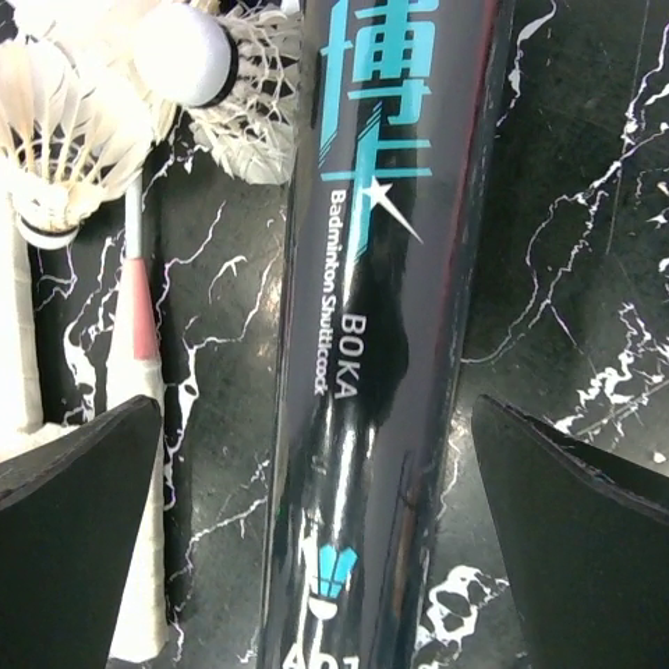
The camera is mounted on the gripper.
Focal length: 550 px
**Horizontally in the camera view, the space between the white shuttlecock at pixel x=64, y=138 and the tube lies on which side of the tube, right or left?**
left

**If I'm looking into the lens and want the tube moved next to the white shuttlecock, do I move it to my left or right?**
right

